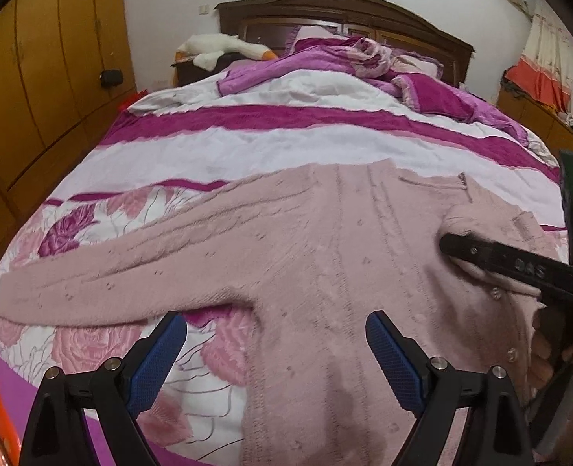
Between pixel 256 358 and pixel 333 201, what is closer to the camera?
pixel 256 358

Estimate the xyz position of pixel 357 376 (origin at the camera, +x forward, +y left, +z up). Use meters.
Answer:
(0.137, -0.049, -0.095)

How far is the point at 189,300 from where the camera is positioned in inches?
6.48

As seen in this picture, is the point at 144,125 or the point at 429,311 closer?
the point at 429,311

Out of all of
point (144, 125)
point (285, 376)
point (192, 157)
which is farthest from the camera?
point (144, 125)

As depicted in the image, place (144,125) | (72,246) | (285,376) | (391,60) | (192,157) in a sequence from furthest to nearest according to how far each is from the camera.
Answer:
1. (391,60)
2. (144,125)
3. (192,157)
4. (72,246)
5. (285,376)

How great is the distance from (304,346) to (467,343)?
14.0cm

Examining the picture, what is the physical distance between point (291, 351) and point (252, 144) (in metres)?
0.311

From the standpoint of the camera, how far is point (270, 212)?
0.795 ft

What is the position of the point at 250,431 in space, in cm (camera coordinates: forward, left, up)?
(11.0, 2.1, -12.0)

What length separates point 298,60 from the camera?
57.9 centimetres

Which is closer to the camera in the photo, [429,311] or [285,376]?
[285,376]

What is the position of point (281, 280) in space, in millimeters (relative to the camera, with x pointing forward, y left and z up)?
(187, 4, -37)

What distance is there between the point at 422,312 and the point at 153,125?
62.9cm

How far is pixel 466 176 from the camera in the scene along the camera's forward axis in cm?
31.8

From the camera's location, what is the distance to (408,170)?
1.068 ft

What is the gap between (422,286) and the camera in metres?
0.186

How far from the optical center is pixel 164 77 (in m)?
1.682

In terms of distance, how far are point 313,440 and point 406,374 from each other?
92 mm

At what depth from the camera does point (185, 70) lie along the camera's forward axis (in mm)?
1365

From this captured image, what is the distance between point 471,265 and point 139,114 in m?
0.786

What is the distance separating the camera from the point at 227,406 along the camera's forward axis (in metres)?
0.121

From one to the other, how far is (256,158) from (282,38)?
166.7 centimetres
